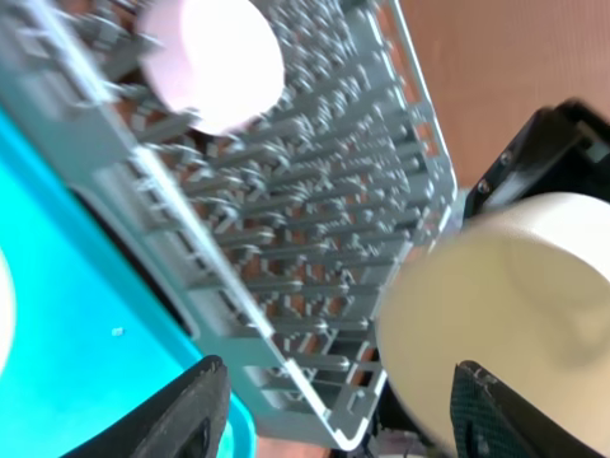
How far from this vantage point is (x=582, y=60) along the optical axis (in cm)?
67.1

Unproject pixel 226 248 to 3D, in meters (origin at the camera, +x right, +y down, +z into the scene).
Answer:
(-0.072, 0.018, 0.393)

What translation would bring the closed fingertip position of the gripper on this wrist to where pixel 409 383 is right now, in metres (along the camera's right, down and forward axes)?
(0.025, 0.014, 0.030)

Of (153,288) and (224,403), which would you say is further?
(153,288)

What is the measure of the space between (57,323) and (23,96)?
0.491 feet

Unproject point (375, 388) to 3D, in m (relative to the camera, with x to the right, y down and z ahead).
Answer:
(0.075, 0.168, 0.428)

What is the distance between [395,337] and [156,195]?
18.7 cm

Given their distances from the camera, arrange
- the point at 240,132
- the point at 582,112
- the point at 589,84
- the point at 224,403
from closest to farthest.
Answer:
the point at 224,403, the point at 582,112, the point at 240,132, the point at 589,84

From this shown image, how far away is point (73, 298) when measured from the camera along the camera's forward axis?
1.010 ft

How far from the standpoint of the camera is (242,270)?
42.1cm

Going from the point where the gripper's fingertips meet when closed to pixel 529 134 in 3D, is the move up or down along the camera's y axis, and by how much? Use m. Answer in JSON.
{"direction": "up", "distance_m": 0.076}

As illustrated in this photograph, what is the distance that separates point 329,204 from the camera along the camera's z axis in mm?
511

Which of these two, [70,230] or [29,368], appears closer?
[29,368]

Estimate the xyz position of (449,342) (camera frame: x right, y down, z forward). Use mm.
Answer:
(42, 33, 118)

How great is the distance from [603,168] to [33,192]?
33.8 cm

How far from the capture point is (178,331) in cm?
35.1

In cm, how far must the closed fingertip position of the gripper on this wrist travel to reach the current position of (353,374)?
38.8

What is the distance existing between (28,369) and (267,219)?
0.768ft

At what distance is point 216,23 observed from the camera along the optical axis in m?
0.32

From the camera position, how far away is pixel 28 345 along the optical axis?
284mm

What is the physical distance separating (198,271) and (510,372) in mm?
243

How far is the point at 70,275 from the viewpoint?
1.011 feet

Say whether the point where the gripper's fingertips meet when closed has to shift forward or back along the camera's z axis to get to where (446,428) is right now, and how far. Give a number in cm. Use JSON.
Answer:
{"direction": "forward", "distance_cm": 2.3}

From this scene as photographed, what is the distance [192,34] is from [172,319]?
220 mm

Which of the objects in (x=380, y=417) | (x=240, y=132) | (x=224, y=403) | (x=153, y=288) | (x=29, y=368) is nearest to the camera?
(x=224, y=403)

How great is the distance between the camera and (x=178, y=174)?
0.38 metres

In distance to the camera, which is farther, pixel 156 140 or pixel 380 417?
pixel 380 417
